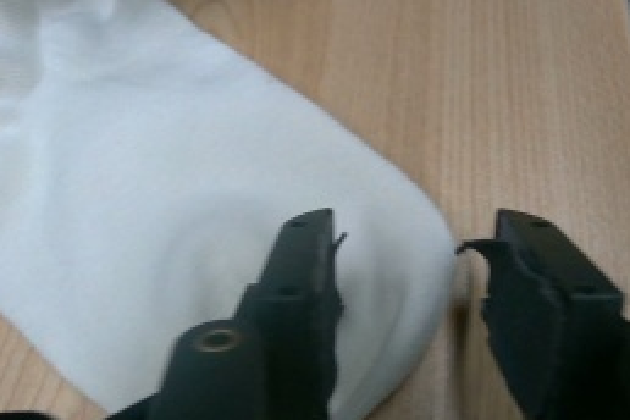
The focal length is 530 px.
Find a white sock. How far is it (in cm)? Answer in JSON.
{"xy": [113, 169], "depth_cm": 11.6}
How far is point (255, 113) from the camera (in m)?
0.12
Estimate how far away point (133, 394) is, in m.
0.10
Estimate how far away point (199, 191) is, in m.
0.11
